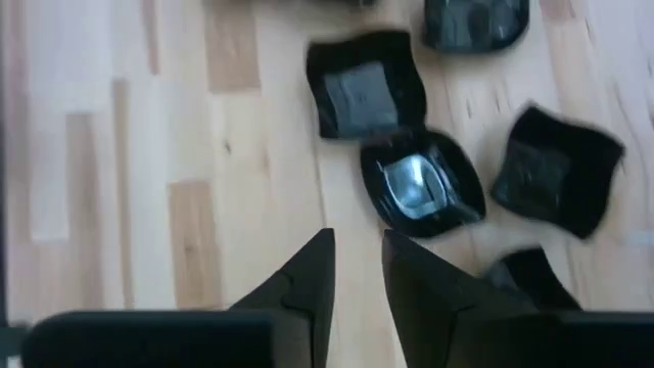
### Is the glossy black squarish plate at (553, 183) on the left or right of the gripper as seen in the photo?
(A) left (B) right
B

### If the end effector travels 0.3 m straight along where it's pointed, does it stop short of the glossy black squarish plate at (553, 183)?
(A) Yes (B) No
B

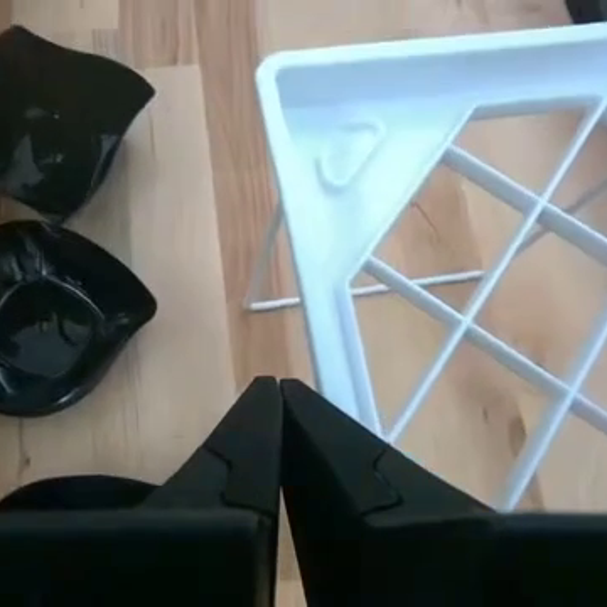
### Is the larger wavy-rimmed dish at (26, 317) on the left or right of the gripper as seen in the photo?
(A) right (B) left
B

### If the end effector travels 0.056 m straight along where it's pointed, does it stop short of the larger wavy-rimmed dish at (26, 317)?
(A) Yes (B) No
A

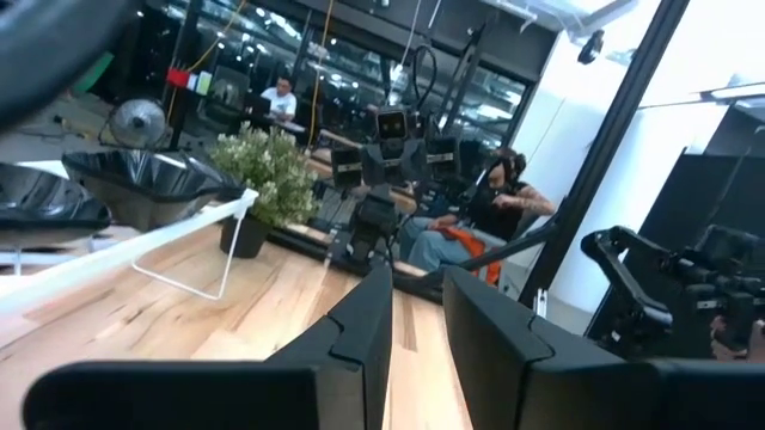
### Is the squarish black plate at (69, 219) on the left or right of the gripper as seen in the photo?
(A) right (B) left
B

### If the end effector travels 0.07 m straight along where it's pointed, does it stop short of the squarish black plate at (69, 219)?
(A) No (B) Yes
B

